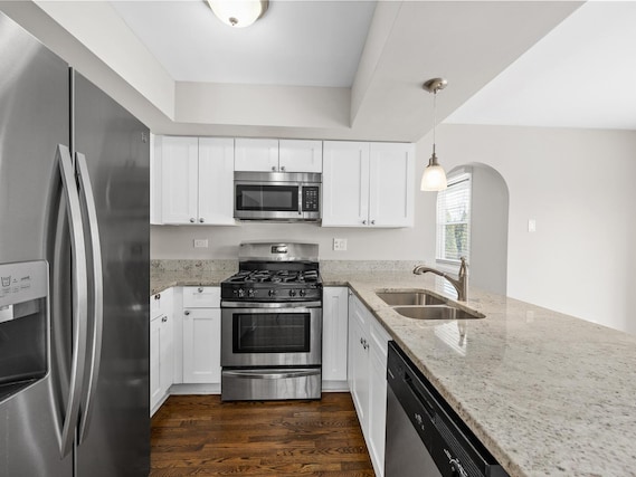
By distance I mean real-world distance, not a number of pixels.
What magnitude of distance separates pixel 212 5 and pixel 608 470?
2119 millimetres

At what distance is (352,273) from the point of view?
318cm

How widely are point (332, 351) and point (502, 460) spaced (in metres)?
2.09

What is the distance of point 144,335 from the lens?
1418 millimetres

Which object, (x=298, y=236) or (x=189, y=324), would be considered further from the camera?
(x=298, y=236)

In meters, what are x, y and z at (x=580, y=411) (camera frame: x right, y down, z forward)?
(0.56, 0.37, 0.67)

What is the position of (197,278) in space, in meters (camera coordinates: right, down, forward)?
(-1.10, 0.37, 2.93)

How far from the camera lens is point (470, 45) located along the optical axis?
1413 millimetres

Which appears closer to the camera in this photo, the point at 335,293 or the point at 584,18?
the point at 584,18

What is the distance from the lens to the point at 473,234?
4223mm

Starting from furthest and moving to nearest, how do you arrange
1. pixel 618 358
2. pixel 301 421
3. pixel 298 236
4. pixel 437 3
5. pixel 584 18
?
pixel 298 236 → pixel 301 421 → pixel 584 18 → pixel 437 3 → pixel 618 358

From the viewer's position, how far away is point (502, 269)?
3.46 metres

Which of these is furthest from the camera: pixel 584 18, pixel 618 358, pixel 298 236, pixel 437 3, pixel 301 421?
pixel 298 236

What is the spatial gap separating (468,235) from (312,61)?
3199 mm

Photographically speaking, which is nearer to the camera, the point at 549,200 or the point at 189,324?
the point at 189,324

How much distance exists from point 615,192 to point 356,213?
291cm

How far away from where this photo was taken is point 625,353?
3.31ft

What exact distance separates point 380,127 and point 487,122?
1459 millimetres

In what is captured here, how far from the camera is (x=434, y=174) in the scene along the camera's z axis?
1.84 metres

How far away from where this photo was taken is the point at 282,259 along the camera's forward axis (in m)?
3.00

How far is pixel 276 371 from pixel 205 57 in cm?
232

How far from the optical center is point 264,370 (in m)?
2.49

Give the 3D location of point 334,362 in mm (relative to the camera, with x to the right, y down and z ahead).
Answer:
(137, 1002, 2574)
